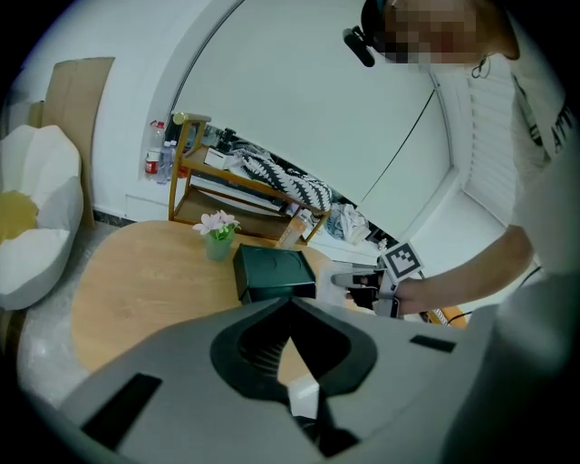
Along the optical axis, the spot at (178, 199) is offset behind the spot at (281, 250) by 149 millimetres.
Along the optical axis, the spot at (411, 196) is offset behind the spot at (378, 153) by 578 millimetres.
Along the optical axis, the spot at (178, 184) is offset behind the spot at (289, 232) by 164 millimetres.
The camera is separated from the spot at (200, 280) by 318 millimetres.
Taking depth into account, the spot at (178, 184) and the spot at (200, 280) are 719 millimetres apart.
